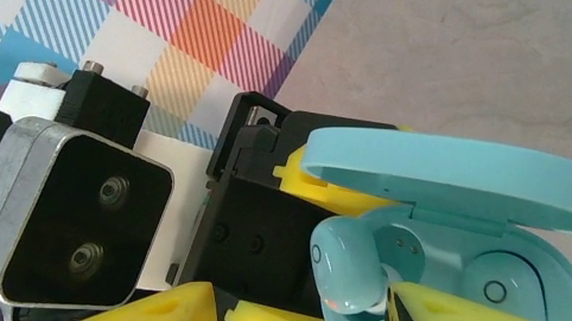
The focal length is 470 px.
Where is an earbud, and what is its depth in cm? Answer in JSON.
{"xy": [349, 276], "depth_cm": 10.4}
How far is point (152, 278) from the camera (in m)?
0.153
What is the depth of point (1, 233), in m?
0.101
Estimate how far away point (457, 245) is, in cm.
10.0
